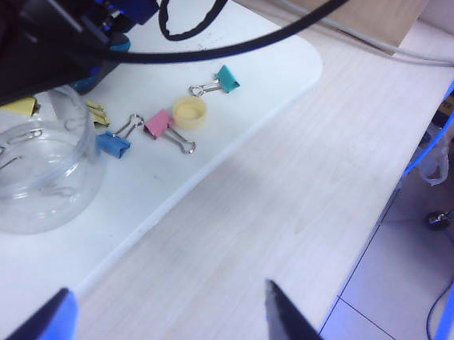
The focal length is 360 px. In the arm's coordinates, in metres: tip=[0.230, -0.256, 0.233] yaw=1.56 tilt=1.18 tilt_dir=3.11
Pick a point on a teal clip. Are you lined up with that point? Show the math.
Teal clip: at (225, 82)
Where the gripper would land, going straight down: below the picture
Offset right in the picture ≈ 0.035 m
Offset up in the picture ≈ 0.255 m
Picture right, in the arm's axes = (cos(yaw), sin(yaw)) = (cos(1.56), sin(1.56)) = (0.011, 1.000)
Picture up, in the arm's axes = (-sin(yaw), cos(yaw)) = (-1.000, 0.011)
Move = offset right · picture right + offset up · picture up = 0.035 · (0.011, 1.000) + 0.255 · (-1.000, 0.011) = (-0.255, 0.038) m
Goal = tip + move = (0.230, -0.256) + (-0.255, 0.038) = (-0.025, -0.218) m
Distance to move = √((-0.255)² + 0.038²) = 0.258 m
Lined up (within 0.02 m)? 0.258 ≥ 0.02, so no
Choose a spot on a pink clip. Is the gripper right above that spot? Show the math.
Pink clip: at (161, 122)
Where the gripper would land, going straight down: below the picture
Offset right in the picture ≈ -0.025 m
Offset up in the picture ≈ 0.197 m
Picture right, in the arm's axes = (cos(yaw), sin(yaw)) = (cos(1.56), sin(1.56)) = (0.011, 1.000)
Picture up, in the arm's axes = (-sin(yaw), cos(yaw)) = (-1.000, 0.011)
Move = offset right · picture right + offset up · picture up = -0.025 · (0.011, 1.000) + 0.197 · (-1.000, 0.011) = (-0.197, -0.023) m
Goal = tip + move = (0.230, -0.256) + (-0.197, -0.023) = (0.033, -0.279) m
Distance to move = √((-0.197)² + (-0.023)²) = 0.198 m
Lined up (within 0.02 m)? 0.198 ≥ 0.02, so no
